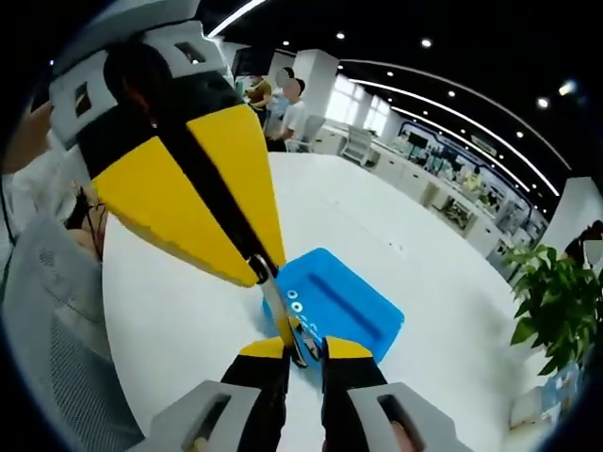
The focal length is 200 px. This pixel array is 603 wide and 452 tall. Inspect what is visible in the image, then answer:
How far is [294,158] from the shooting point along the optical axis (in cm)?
83.7

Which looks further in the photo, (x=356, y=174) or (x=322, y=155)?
(x=322, y=155)

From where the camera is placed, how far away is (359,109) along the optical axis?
430.2 cm

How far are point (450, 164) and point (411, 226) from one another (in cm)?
449.8

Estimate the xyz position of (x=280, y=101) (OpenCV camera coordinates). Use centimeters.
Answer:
(-26.4, -153.5, 182.1)

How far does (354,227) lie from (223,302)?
365 millimetres

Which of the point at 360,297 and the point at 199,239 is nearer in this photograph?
the point at 199,239

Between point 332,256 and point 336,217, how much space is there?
23.3cm

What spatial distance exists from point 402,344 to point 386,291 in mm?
110

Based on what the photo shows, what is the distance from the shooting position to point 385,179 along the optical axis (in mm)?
2379

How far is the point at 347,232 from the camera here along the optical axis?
468mm

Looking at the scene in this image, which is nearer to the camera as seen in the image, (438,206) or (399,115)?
(438,206)

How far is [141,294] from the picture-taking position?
205mm

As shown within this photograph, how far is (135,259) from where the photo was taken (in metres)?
0.241

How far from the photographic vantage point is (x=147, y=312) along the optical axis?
0.625 ft

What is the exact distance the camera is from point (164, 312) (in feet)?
0.663

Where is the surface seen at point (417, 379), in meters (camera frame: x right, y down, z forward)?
(0.172, 0.212, 0.208)

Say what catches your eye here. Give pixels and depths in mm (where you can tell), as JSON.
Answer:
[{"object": "blue tray", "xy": [353, 301], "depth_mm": 289}, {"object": "tweezers", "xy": [278, 305]}]
